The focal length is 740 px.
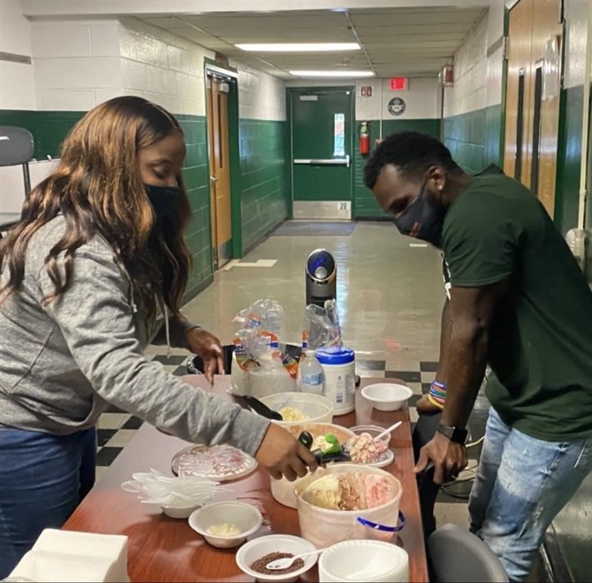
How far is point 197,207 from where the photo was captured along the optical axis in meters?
6.78

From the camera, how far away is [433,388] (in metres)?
2.09

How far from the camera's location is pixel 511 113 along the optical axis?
3.88m

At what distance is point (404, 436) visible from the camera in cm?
186

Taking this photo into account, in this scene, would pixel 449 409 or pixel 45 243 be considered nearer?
pixel 45 243

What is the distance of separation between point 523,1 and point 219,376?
2.40m

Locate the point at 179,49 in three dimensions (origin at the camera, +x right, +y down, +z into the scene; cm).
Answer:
(-100, -207, 632)

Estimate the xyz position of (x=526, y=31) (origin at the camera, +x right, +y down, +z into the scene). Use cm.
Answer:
(106, -119, 338)

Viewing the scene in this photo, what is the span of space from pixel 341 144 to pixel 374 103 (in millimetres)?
900

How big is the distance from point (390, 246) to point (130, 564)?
327 inches

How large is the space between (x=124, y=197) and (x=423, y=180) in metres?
0.73

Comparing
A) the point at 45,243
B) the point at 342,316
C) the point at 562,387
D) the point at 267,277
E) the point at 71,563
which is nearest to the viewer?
the point at 71,563

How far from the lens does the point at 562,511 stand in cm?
255

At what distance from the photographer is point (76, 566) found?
1121 millimetres

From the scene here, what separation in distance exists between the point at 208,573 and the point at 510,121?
10.6 feet

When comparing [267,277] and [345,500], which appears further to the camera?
[267,277]

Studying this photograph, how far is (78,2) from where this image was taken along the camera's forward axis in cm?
488

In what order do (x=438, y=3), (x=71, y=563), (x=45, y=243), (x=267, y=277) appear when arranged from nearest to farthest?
1. (x=71, y=563)
2. (x=45, y=243)
3. (x=438, y=3)
4. (x=267, y=277)

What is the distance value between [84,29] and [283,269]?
11.6 feet

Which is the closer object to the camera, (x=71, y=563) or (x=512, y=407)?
(x=71, y=563)

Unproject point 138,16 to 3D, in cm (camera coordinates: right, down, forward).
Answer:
(-109, -190, 511)

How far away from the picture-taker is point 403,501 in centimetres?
153

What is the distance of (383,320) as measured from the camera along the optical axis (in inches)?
230
